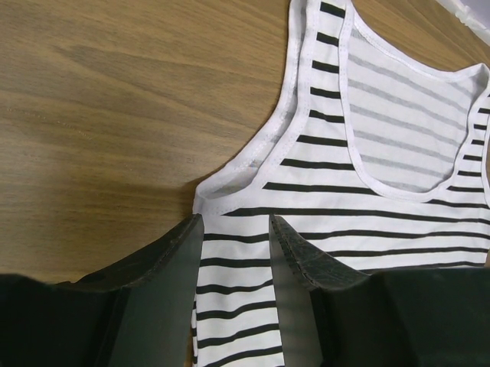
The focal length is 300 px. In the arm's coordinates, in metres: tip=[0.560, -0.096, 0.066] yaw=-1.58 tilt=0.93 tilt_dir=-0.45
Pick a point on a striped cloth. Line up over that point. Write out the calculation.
Striped cloth: pixel (368, 156)
Spot straight below the gripper: (204, 209)
Offset right in the picture ≈ 0.146 m
Offset up in the picture ≈ 0.033 m
Picture right, in the arm's axes = (cos(yaw), sin(yaw)) = (cos(-1.58), sin(-1.58)) = (-0.009, -1.000)
Picture up, in the arm's axes = (-sin(yaw), cos(yaw)) = (1.000, -0.009)
Move = offset right · picture right + offset up · picture up = 0.146 · (-0.009, -1.000) + 0.033 · (1.000, -0.009) = (0.032, -0.146) m
New position = tip + move = (0.560, -0.096) + (0.032, -0.146) = (0.592, -0.242) m
Length of the move = √(0.032² + (-0.146)²) = 0.149 m
Already lined up (within 0.02 m)? 0.149 ≥ 0.02, so no
